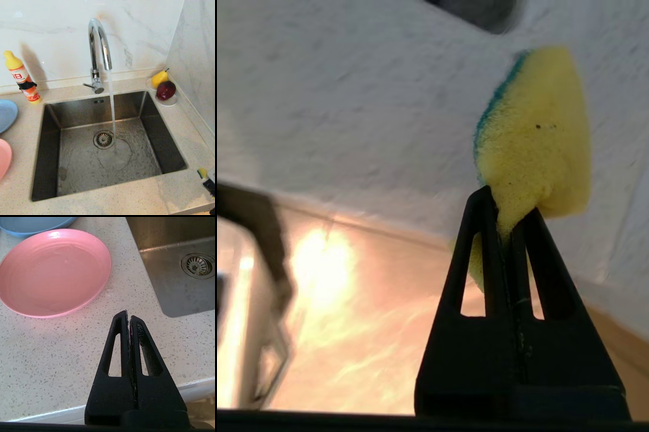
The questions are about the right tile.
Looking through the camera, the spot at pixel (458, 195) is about 194 millimeters away.
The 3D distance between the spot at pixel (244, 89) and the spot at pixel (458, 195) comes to 103 millimeters.
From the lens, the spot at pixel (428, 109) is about 185 millimeters away.
